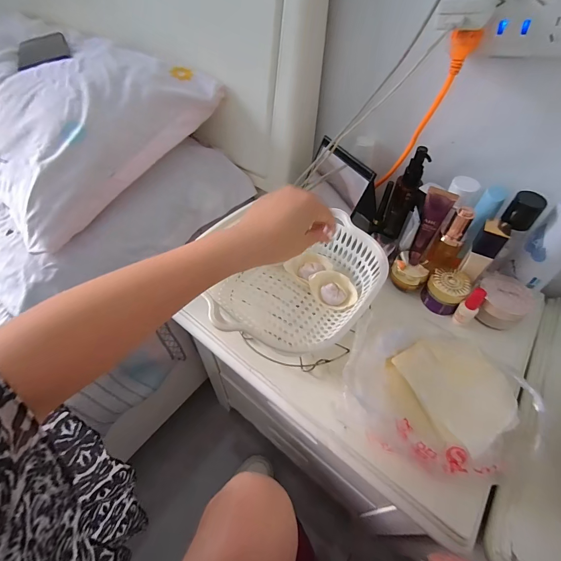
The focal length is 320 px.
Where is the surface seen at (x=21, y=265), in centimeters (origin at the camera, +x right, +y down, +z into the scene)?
(-35.7, -2.2, 46.3)

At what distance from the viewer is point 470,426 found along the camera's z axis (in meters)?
0.307

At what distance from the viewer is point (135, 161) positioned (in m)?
0.473

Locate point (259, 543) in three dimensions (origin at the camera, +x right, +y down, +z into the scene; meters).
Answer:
(-0.018, 0.250, 0.317)

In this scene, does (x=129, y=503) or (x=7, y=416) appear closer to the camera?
(x=7, y=416)

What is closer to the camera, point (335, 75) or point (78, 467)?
point (78, 467)

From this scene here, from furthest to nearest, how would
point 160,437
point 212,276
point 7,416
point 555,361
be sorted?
point 160,437 → point 555,361 → point 212,276 → point 7,416

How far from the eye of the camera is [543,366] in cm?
41.4

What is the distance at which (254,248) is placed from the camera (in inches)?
11.22

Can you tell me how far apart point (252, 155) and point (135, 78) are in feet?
0.669

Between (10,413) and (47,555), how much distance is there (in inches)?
3.99

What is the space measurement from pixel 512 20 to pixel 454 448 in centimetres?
44.2

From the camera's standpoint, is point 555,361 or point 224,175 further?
point 224,175

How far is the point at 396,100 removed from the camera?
18.63 inches

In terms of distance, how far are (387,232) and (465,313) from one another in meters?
0.161

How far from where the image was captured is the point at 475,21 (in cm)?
30.0

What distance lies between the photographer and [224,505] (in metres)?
0.346

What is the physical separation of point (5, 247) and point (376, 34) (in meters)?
0.613

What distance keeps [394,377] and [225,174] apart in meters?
0.438

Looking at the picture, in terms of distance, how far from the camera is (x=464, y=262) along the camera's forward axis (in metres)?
0.438

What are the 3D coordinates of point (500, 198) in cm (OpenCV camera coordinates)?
(29.0, -10.8, 39.9)

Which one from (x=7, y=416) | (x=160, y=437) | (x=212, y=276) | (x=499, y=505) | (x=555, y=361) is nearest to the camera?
(x=7, y=416)

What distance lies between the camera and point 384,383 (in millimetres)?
342
